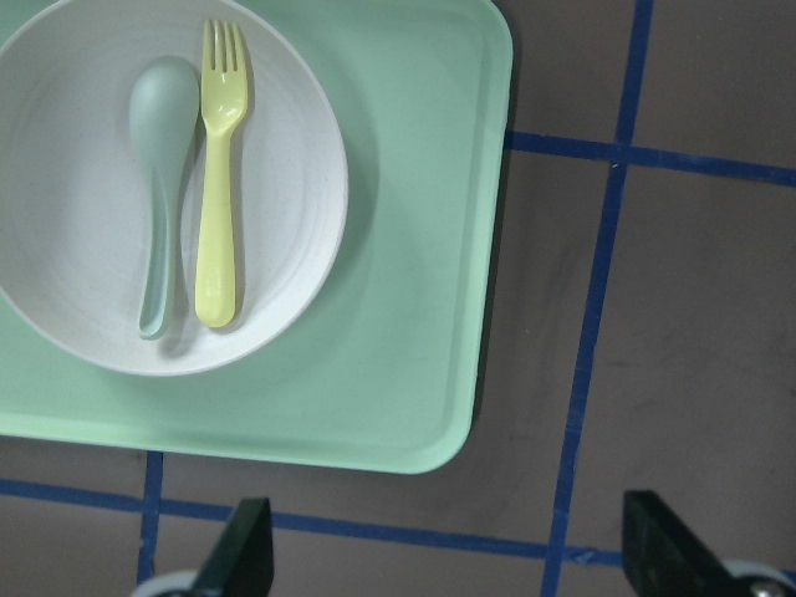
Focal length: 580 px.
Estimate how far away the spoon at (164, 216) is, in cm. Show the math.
Real size: about 14.3 cm
Opposite edges: (164, 57), (164, 331)
Size in the image = 331 - 57 = 274 px
Depth = focal length * real size / size in the image = 580 * 14.3 / 274 = 30.3 cm
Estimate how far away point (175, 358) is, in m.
0.313
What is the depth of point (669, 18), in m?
0.312
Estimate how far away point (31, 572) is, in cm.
34.5
